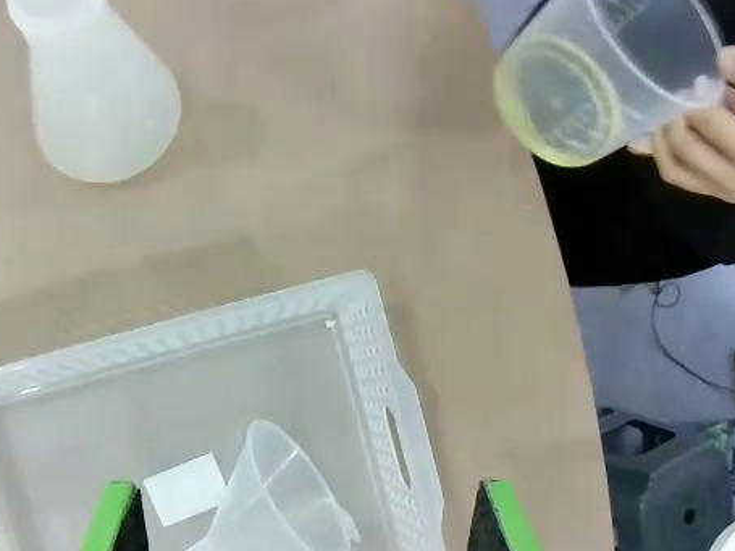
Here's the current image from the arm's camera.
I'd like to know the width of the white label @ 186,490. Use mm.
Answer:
About 35mm.
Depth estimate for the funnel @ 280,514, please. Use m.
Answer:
The depth is 0.387m.
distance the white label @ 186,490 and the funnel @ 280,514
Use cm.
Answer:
About 6.6cm.
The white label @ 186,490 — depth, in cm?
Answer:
The white label @ 186,490 sits about 38.2cm away.
